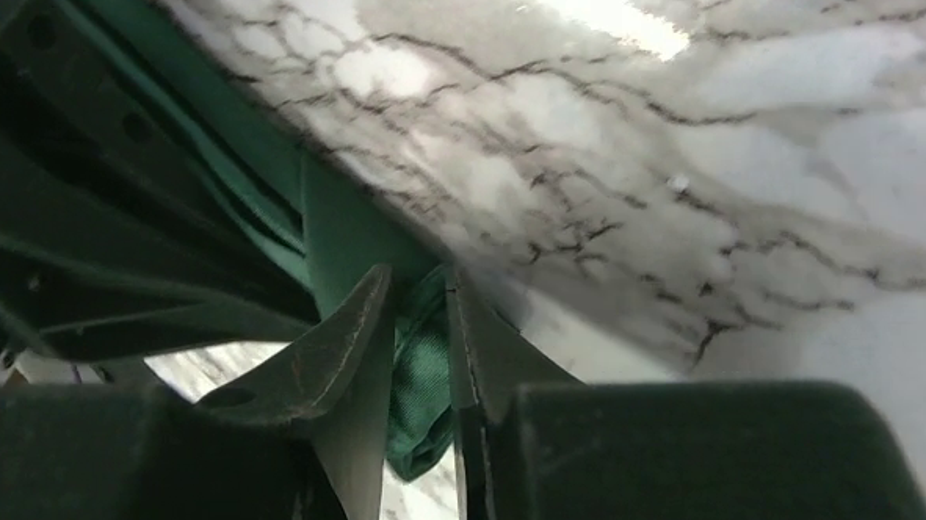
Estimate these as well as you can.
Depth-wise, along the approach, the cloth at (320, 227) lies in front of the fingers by 0.8 in.
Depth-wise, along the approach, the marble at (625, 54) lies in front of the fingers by 0.3 in.
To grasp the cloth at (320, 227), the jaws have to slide left.
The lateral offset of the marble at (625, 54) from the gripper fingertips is 1.5 in to the right.
